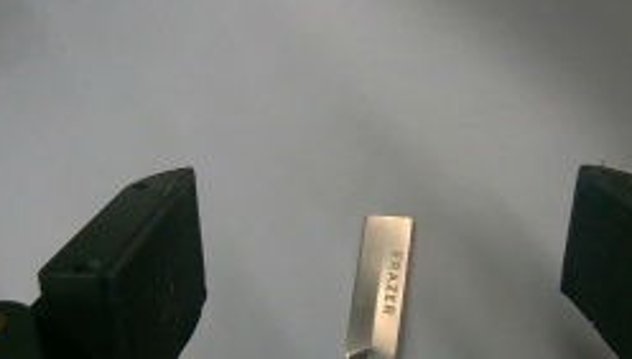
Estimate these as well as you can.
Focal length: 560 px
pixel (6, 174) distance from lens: 0.188 m
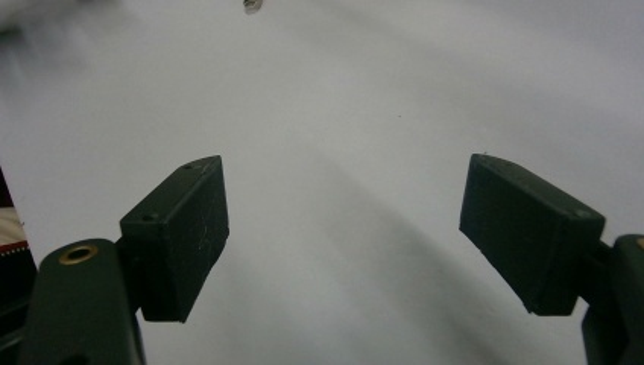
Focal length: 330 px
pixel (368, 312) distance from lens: 0.125 m
